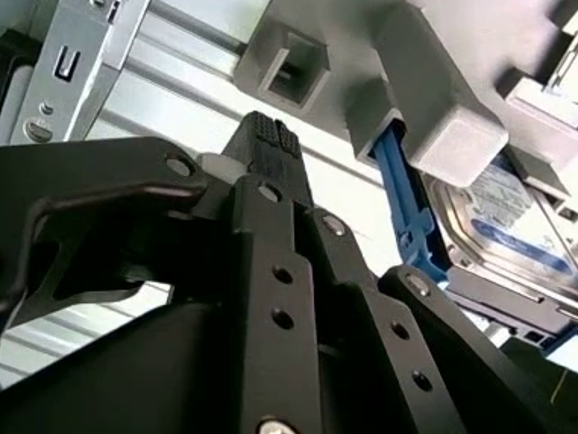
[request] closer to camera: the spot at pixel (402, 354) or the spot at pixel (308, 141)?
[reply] the spot at pixel (402, 354)
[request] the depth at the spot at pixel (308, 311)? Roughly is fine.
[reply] 91 mm
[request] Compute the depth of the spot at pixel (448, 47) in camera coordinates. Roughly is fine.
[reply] 350 mm
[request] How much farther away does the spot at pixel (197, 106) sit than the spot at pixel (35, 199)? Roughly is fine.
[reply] 290 mm
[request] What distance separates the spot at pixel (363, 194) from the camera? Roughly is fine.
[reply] 418 mm
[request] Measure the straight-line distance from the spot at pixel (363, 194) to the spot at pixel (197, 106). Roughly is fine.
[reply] 128 mm
